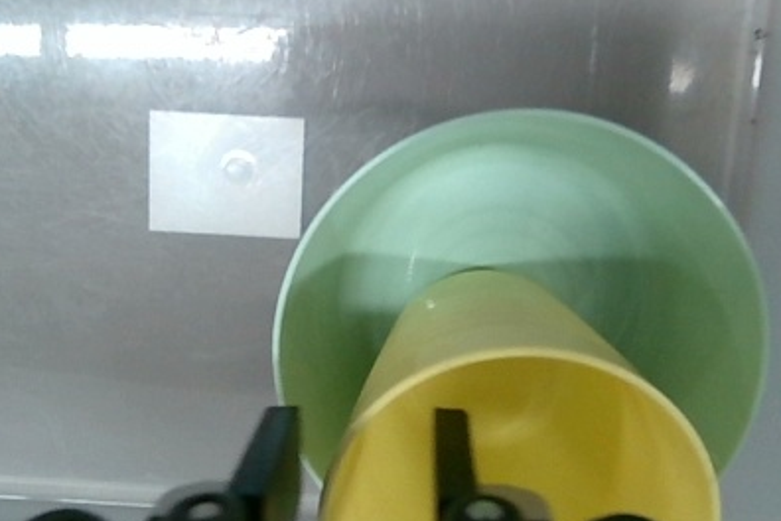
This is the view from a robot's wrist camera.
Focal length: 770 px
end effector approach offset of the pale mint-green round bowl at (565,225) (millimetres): 68
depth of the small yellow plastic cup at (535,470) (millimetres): 217
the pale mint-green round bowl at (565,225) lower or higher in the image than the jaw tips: higher
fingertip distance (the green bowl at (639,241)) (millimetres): 107
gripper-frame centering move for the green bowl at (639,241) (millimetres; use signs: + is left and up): (-77, 43)
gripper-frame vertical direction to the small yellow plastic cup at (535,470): down
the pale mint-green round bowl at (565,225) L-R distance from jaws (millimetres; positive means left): -56
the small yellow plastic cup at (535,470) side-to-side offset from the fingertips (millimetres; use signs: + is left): -46
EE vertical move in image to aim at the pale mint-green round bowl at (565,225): up
